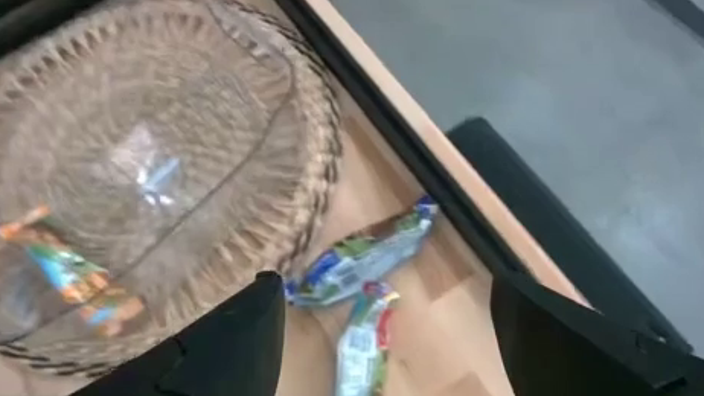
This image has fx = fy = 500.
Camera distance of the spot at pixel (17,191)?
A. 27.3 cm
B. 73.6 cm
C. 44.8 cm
C. 44.8 cm
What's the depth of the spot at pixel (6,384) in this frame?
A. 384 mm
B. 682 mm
A. 384 mm
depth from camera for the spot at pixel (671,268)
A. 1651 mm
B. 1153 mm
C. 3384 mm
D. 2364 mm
B. 1153 mm
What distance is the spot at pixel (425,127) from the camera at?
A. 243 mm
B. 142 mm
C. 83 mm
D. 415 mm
D. 415 mm
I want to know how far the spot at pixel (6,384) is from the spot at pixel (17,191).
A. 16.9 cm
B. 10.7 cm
A. 16.9 cm
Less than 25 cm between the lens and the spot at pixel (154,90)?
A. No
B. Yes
A. No
